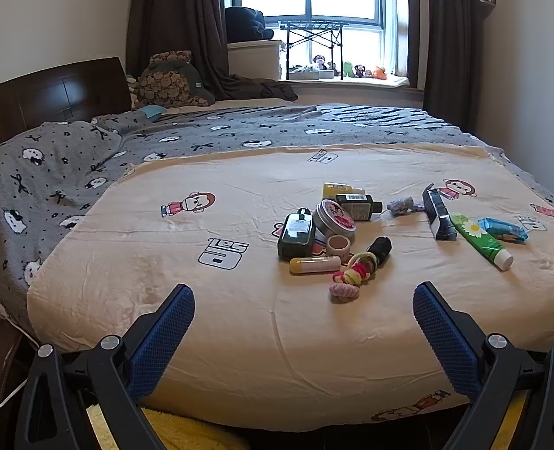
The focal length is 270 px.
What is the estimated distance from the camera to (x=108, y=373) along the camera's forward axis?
0.057 m

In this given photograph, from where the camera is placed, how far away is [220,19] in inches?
53.36

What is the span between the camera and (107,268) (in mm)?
379

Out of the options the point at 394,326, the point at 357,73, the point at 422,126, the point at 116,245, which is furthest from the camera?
the point at 357,73

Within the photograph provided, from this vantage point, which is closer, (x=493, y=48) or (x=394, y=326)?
(x=394, y=326)

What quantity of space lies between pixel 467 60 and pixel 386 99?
70.6 cm

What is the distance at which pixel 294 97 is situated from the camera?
1658 millimetres

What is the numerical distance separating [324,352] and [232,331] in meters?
0.106

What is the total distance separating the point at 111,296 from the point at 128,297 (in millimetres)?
31

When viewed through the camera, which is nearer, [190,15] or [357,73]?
[190,15]

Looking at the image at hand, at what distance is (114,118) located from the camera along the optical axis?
108.2cm

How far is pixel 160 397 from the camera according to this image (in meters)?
0.284

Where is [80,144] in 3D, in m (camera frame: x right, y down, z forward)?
(-0.739, -0.278, 0.765)

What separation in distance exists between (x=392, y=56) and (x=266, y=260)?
230.5 cm

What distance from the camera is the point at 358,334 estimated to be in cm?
26.9

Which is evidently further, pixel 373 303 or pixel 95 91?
pixel 95 91

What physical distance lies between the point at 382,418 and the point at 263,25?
227.9 centimetres

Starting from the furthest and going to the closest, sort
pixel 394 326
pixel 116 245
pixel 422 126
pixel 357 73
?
pixel 357 73, pixel 422 126, pixel 116 245, pixel 394 326

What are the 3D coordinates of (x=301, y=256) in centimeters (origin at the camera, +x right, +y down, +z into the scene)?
(3.3, 4.4, 36.8)

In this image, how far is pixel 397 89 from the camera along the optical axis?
1596 millimetres

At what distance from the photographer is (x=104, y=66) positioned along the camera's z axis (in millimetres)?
1242

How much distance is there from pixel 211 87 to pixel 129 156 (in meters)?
1.039

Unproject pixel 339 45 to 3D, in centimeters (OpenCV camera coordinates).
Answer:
(46.1, -142.1, 174.2)
